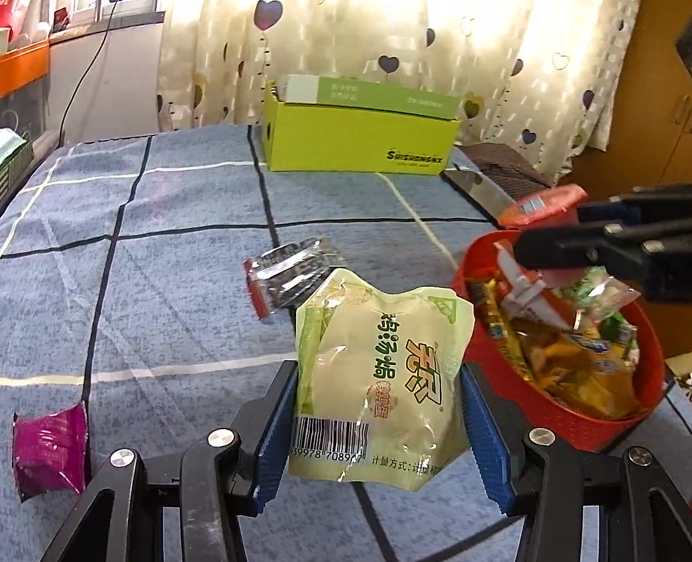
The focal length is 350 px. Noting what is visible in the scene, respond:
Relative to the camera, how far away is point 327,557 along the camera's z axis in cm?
14.3

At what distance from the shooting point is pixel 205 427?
0.616 ft

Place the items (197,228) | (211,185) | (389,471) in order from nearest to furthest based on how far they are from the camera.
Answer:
1. (389,471)
2. (197,228)
3. (211,185)

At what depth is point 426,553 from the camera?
0.486 feet

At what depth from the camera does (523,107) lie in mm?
824

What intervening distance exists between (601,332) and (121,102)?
2.980 feet

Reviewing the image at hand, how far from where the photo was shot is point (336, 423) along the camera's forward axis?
9.4 cm

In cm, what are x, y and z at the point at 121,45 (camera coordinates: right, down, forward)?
(-48.9, -49.0, 50.0)

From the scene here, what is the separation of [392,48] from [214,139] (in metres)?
0.440

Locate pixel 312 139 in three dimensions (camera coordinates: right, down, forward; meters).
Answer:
(-0.046, -0.181, 0.424)

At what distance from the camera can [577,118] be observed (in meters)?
0.788

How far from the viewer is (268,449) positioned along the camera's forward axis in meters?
0.077

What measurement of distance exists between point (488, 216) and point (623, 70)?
0.880m

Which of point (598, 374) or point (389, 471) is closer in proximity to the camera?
point (389, 471)

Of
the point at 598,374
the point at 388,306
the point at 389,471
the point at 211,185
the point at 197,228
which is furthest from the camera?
the point at 211,185

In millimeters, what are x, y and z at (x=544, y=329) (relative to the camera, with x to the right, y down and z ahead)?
(149, 37, 232)

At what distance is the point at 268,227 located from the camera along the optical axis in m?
0.344

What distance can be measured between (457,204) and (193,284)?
0.349 meters

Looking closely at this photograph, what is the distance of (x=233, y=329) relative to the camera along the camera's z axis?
247 millimetres

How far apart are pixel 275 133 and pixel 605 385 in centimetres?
43.2

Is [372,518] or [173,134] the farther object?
[173,134]

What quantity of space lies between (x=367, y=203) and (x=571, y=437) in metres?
0.327

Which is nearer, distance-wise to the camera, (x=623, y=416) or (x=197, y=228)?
(x=623, y=416)
